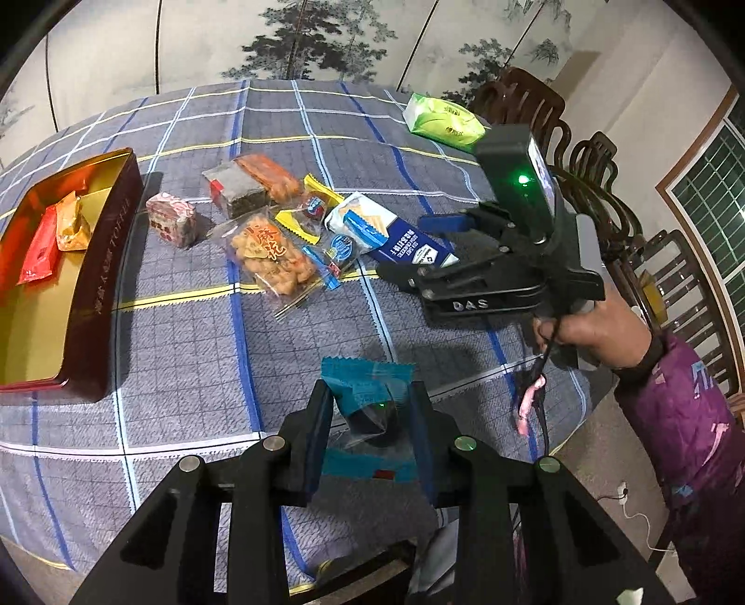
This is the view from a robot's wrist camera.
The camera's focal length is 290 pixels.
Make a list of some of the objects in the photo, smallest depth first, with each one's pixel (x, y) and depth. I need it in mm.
1. pink wrapped candy: [173, 218]; 173 mm
2. clear bag of snacks: [252, 241]; 196 mm
3. yellow snack packet: [304, 220]; 228 mm
4. blue white packet: [378, 232]; 229 mm
5. clear bag of snacks: [280, 185]; 230 mm
6. brown wooden chair: [517, 96]; 971 mm

